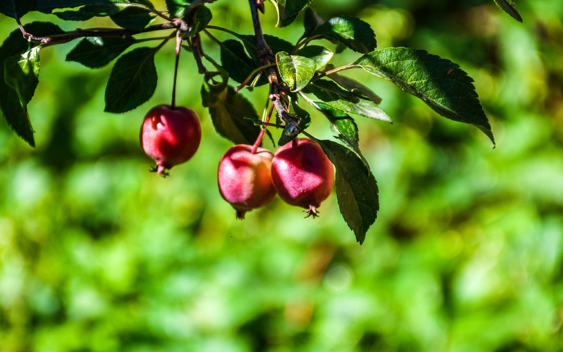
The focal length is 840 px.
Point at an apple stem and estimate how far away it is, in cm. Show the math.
Location: (176, 68)
Edges: (172, 109), (179, 31)
Size in the image = √((179 - 172)² + (109 - 31)²) = 78 px
Real size ≈ 3.2 cm
Distance = focal length · real size / size in the image = 840 · 3.2 / 78 = 34.5 cm
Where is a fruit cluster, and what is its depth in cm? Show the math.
Location: (243, 163)
Edges: (141, 130), (330, 191)
Size in the image = √((330 - 141)² + (191 - 130)²) = 199 px
Real size ≈ 8.5 cm
Distance = focal length · real size / size in the image = 840 · 8.5 / 199 = 35.9 cm
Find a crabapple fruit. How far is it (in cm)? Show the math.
Location: (302, 174)
Edges: (290, 142), (316, 215)
Size in the image = √((316 - 290)² + (215 - 142)²) = 77 px
Real size ≈ 3.1 cm
Distance = focal length · real size / size in the image = 840 · 3.1 / 77 = 33.8 cm
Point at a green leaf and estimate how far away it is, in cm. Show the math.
Location: (430, 82)
Edges: (374, 51), (494, 137)
Size in the image = √((494 - 374)² + (137 - 51)²) = 148 px
Real size ≈ 5.4 cm
Distance = focal length · real size / size in the image = 840 · 5.4 / 148 = 30.6 cm
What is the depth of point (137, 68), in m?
0.363
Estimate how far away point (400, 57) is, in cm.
31.8
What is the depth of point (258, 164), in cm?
35.8
